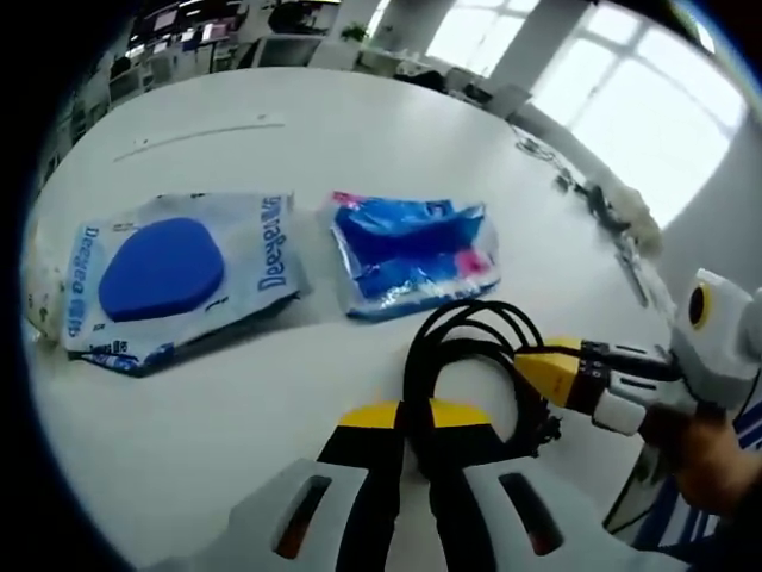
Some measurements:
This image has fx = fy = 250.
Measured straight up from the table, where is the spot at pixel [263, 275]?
1.6 centimeters.
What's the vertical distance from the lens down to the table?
13.8 centimeters.
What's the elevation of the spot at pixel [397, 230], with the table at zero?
2.7 centimeters.
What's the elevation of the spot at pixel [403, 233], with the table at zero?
2.6 centimeters.
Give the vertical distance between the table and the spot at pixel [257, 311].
1.8 centimeters.
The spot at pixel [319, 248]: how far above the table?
0.0 centimeters.
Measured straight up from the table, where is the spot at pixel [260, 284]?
1.6 centimeters.
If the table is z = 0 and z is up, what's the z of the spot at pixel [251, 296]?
1.6 centimeters.
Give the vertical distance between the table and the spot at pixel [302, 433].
0.0 centimeters.
